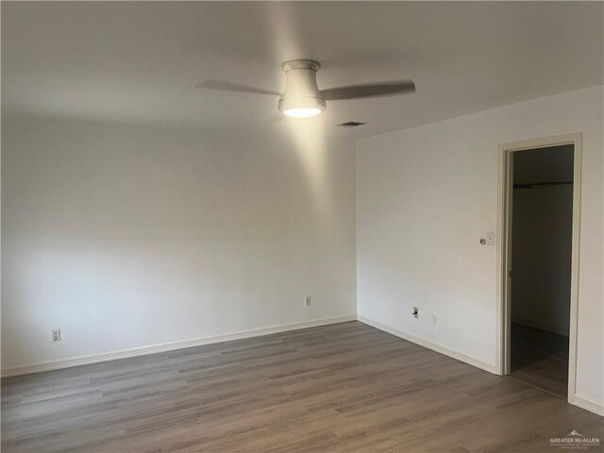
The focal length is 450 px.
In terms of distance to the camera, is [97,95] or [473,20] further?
[97,95]

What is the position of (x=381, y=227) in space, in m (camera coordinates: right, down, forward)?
(0.96, 0.02, 5.42)

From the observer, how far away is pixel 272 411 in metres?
3.37

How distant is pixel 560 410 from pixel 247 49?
3299 mm

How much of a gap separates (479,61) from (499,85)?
0.64 metres

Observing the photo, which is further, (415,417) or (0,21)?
(415,417)

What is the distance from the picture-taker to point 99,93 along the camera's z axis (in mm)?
3258

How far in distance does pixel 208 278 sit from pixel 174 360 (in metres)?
0.94

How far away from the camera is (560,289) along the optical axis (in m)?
5.23

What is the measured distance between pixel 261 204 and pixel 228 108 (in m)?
1.63

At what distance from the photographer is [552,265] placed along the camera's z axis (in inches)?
209

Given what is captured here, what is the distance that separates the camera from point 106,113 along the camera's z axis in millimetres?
3953

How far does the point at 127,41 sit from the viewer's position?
7.33 feet

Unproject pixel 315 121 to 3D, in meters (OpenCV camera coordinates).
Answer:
(0.13, -1.04, 4.45)

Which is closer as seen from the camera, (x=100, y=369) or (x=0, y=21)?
(x=0, y=21)

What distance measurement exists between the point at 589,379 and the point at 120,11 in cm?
377

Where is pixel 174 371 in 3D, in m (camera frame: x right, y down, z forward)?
(-1.19, 1.35, 4.21)

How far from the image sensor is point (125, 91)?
10.5 feet

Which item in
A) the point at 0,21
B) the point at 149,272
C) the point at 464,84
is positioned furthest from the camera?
the point at 149,272

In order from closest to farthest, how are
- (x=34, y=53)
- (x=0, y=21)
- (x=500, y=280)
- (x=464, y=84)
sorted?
(x=0, y=21) < (x=34, y=53) < (x=464, y=84) < (x=500, y=280)

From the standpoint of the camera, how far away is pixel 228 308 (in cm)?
512

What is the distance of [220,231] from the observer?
5.03m

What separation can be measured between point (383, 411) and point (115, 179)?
3279mm
